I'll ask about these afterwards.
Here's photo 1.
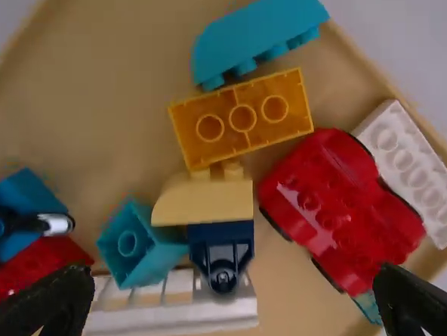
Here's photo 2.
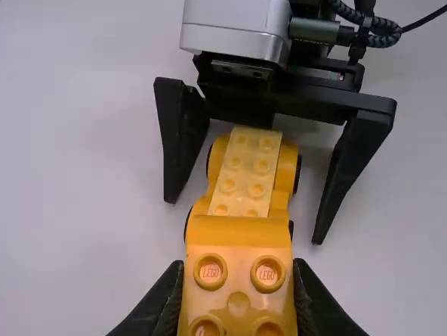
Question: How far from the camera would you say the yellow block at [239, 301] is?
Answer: I'd estimate 8.2cm.

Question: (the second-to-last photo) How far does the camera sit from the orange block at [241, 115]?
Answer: It's about 14.5cm away.

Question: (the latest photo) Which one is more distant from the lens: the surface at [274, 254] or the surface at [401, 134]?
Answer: That would be the surface at [401, 134].

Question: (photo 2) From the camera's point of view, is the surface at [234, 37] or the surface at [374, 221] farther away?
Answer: My answer is the surface at [374, 221].

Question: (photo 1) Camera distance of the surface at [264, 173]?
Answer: About 17.4cm.

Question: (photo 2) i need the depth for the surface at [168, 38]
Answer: It's about 31.9cm away.

